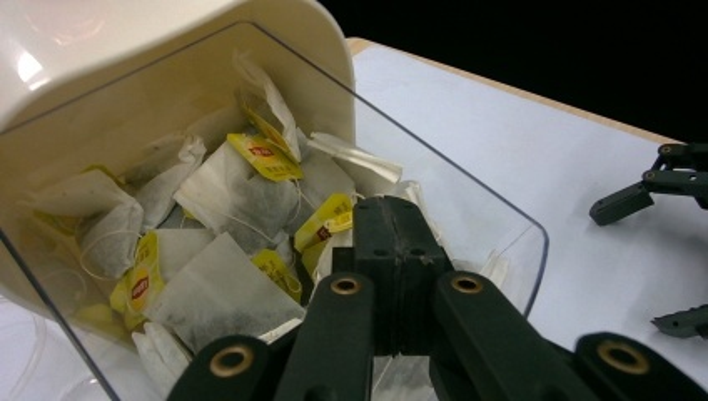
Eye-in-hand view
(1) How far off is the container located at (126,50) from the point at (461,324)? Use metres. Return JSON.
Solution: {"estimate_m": 0.093}
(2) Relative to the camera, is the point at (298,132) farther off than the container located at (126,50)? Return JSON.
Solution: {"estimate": true}
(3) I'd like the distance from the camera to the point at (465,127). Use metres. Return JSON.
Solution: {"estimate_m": 0.385}
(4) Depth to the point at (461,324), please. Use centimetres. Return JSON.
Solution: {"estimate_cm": 6.2}
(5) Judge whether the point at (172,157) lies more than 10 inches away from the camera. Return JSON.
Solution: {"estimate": false}
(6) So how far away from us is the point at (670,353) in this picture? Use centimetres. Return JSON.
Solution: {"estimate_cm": 23.0}
